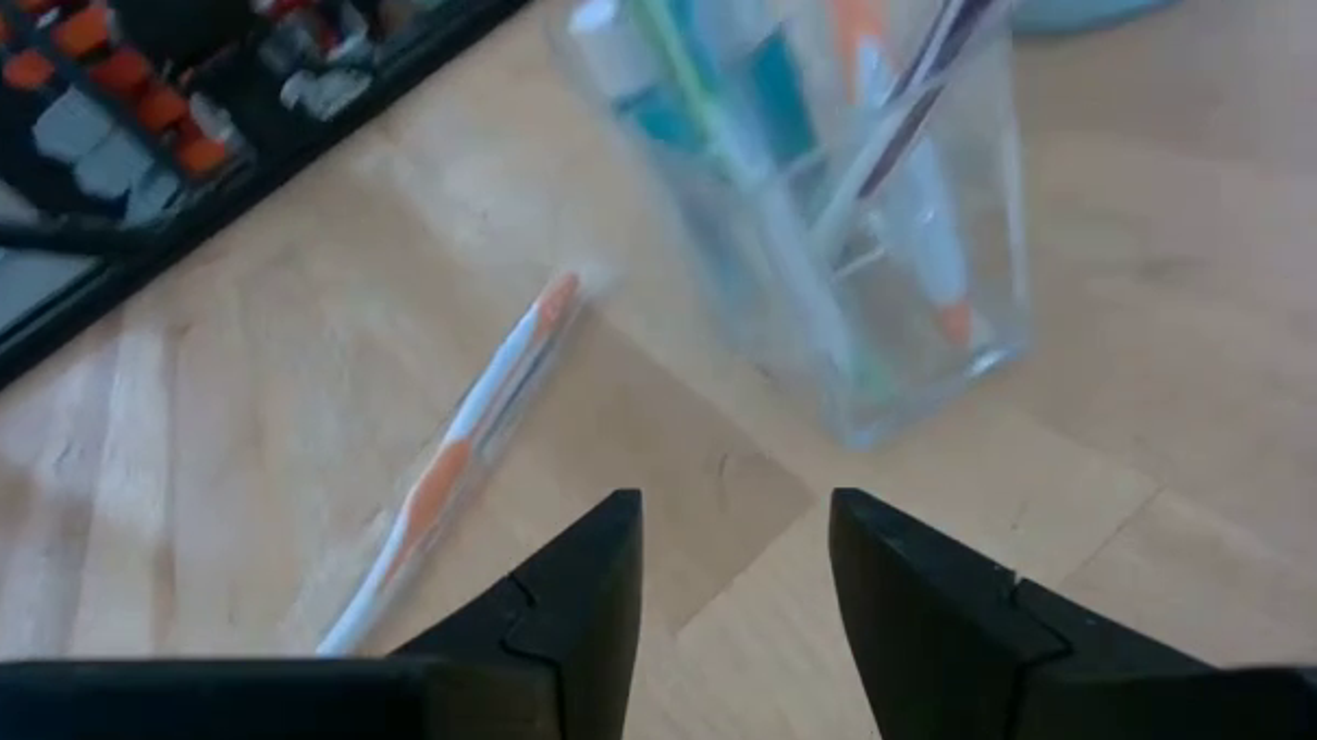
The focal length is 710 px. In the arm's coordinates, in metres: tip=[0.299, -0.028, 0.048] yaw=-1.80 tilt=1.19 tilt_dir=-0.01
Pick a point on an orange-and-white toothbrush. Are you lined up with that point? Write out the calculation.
Orange-and-white toothbrush: at (493, 405)
Where the gripper would land if lowered vertically: (842, 655)
Offset right in the image: about -0.099 m
Offset up in the image: about 0.100 m
Image right, in the arm's axes = (cos(yaw), sin(yaw)) = (cos(-1.80), sin(-1.80)) = (-0.227, -0.974)
Image up, in the arm's axes = (-sin(yaw), cos(yaw)) = (0.974, -0.227)
Move = offset right * image right + offset up * image up = -0.099 * (-0.227, -0.974) + 0.100 * (0.974, -0.227) = (0.120, 0.074) m
New position = tip + move = (0.299, -0.028) + (0.120, 0.074) = (0.419, 0.046) m
Length of the move = sqrt(0.120^2 + 0.074^2) = 0.141 m
Lined up (within 0.02 m)? 0.141 >= 0.02, so no
